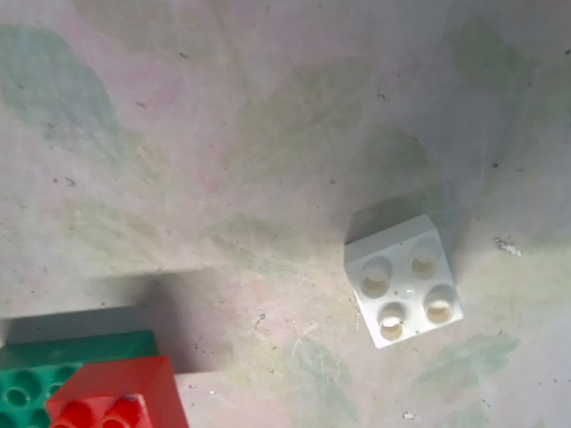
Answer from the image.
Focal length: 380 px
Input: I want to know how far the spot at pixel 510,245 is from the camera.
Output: About 12.9 centimetres
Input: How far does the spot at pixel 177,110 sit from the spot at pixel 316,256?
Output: About 6.7 centimetres
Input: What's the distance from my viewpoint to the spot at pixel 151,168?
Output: About 14.5 centimetres
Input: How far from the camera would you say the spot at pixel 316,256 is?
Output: About 14.2 centimetres
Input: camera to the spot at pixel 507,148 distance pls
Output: About 12.2 centimetres
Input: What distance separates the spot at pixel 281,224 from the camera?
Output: About 14.2 centimetres
